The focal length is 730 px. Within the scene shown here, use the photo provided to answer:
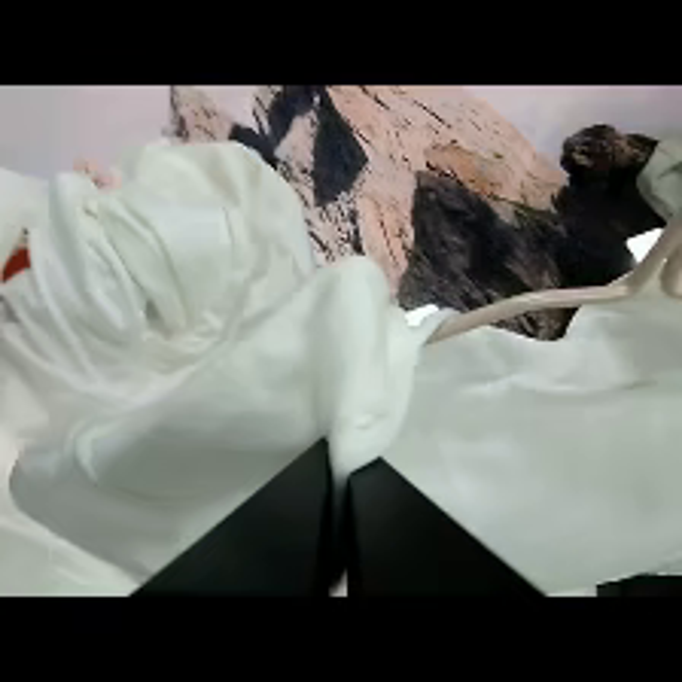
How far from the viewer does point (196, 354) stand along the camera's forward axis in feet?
2.13

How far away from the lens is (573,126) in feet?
2.77

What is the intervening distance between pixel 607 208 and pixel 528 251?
11.5cm

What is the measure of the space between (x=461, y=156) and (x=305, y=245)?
22.2 cm

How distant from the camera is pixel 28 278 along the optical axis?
63.1cm

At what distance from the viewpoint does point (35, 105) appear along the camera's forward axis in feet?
2.52

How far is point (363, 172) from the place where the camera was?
2.583 feet

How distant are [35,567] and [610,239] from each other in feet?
2.13

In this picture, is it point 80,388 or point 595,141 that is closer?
point 80,388

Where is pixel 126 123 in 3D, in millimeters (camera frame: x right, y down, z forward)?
(-204, -243, 774)

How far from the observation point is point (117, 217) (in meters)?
0.65

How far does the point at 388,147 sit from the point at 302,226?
151 mm

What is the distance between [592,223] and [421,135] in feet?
0.69

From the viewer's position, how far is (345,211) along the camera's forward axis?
763mm

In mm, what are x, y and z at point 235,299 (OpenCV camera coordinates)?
(-75, -47, 658)

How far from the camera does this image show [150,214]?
64.6 centimetres

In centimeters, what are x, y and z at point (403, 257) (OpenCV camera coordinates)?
(8.6, -9.7, 74.8)

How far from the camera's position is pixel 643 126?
2.794 feet

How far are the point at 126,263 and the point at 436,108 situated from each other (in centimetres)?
41.7
